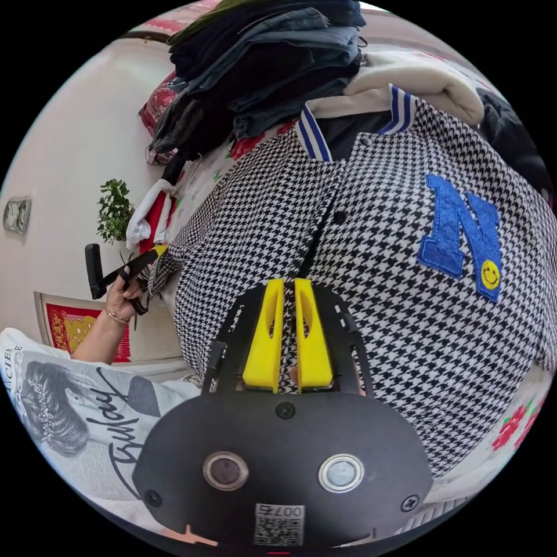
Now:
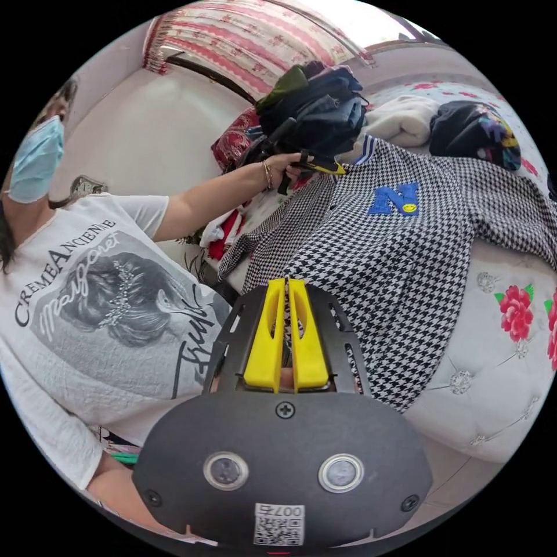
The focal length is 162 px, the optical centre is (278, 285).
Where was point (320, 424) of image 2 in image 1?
on the gripper
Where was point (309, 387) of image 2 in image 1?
on the gripper
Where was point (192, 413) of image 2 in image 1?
on the gripper
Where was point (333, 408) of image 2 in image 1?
on the gripper
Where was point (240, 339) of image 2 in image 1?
on the gripper
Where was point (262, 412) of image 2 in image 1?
on the gripper
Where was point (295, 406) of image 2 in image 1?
on the gripper
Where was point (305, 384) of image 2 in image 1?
on the gripper
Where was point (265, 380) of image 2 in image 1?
on the gripper
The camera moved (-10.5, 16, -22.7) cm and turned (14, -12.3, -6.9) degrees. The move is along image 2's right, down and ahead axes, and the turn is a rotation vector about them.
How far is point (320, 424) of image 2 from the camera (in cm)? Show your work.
Match in image 1: it moves with the camera, so can't triangulate
Estimated depth ≈ 3.9 cm
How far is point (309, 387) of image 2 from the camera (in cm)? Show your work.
Match in image 1: it moves with the camera, so can't triangulate
Estimated depth ≈ 5.9 cm
